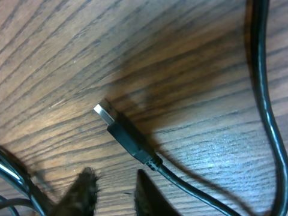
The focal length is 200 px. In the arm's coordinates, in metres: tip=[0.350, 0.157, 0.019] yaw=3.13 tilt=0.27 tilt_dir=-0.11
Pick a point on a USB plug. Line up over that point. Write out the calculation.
USB plug: pixel (126, 135)
Where the gripper would land: (126, 157)
Gap right in the picture: about 0.000 m
Gap up in the picture: about 0.014 m
Picture right, in the arm's axes = (cos(yaw), sin(yaw)) = (cos(3.13), sin(3.13)) = (-1.000, 0.012)
Picture up, in the arm's axes = (-sin(yaw), cos(yaw)) = (-0.012, -1.000)
Move = gap right * picture right + gap up * picture up = 0.000 * (-1.000, 0.012) + 0.014 * (-0.012, -1.000) = (0.000, -0.014) m
New position = tip + move = (0.350, 0.157) + (0.000, -0.014) = (0.350, 0.143) m
Length of the move = sqrt(0.000^2 + (-0.014)^2) = 0.014 m
Lined up before the move (within 0.02 m)? 0.014 < 0.02, so yes
